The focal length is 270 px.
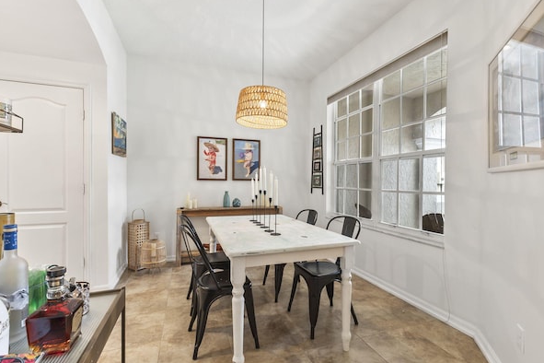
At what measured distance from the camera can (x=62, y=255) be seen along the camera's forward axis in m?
2.80

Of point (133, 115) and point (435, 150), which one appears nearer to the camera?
point (435, 150)

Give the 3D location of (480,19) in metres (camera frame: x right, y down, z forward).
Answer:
(1.55, -1.20, 2.03)

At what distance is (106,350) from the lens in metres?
1.88

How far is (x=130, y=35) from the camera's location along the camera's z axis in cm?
336

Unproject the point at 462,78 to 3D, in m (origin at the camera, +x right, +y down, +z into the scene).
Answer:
(1.53, -0.82, 2.19)

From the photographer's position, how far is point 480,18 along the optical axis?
203 centimetres

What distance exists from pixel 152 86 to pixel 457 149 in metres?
3.87

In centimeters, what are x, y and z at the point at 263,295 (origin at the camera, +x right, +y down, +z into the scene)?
(-9, 118, 279)

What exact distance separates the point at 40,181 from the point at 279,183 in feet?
10.3

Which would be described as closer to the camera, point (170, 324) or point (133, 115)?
point (170, 324)

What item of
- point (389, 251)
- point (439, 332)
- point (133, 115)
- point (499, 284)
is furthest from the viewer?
point (133, 115)

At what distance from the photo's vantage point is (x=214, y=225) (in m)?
2.67

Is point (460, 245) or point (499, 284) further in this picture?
point (460, 245)

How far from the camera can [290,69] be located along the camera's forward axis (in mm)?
4319

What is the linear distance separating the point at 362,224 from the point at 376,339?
157 cm

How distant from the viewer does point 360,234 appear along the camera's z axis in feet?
11.2

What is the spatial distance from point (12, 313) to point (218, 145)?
12.0 ft

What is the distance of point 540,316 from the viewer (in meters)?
1.28

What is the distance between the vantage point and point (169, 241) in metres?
4.05

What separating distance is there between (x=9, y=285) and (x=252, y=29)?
128 inches

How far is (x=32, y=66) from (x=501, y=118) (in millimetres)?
3955

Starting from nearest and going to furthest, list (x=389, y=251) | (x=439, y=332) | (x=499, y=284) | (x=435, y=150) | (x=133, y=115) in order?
(x=499, y=284) → (x=439, y=332) → (x=435, y=150) → (x=389, y=251) → (x=133, y=115)
